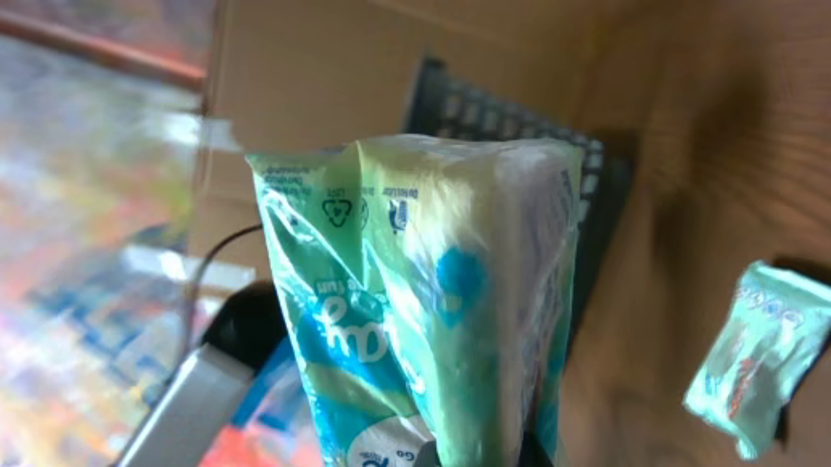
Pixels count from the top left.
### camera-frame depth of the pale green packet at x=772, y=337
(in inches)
approx. 12.9 in

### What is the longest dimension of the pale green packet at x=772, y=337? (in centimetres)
approx. 11.1 cm

